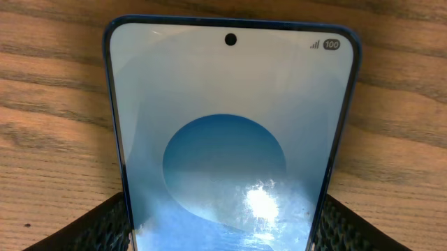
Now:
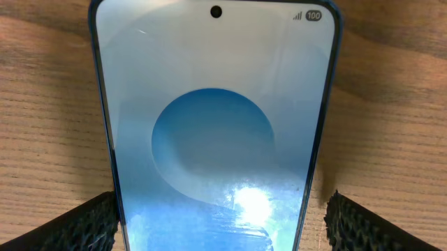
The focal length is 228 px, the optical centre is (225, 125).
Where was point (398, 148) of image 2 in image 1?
[395, 218]
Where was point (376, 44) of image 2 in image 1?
[375, 134]
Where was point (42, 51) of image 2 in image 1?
[72, 139]
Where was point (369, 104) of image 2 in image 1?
[367, 182]
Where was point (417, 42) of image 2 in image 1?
[414, 133]
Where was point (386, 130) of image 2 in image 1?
[384, 204]
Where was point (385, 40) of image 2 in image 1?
[383, 131]
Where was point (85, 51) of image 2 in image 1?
[108, 139]
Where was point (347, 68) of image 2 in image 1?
[347, 154]
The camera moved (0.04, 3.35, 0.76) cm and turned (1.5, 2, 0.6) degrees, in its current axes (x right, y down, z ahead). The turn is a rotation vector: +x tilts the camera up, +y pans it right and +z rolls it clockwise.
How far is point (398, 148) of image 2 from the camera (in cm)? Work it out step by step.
Same point in image 1: (395, 218)
Lens distortion: small
Corrected for the turn = (395, 218) rotated by (-1.5, -2, -0.6) degrees = (386, 221)
Disparity in y = 221 - 148 = 73 px
Pixels from centre = 221 - 125 = 96 px
Depth = (focal length · move down - pixels from centre · move ahead) / disparity = (228 · 3.35 - 96 · 0.76) / 73 = (763.8 - 72.96) / 73 = 690.84 / 73 = 9.5 cm
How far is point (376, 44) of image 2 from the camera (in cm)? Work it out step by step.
Same point in image 1: (375, 134)
Lens distortion: small
Corrected for the turn = (375, 134) rotated by (-1.5, -2, -0.6) degrees = (364, 138)
Disparity in y = 138 - 44 = 94 px
Pixels from centre = 138 - 125 = 13 px
Depth = (focal length · move down - pixels from centre · move ahead) / disparity = (228 · 3.35 - 13 · 0.76) / 94 = (763.8 - 9.88) / 94 = 753.92 / 94 = 8.0 cm
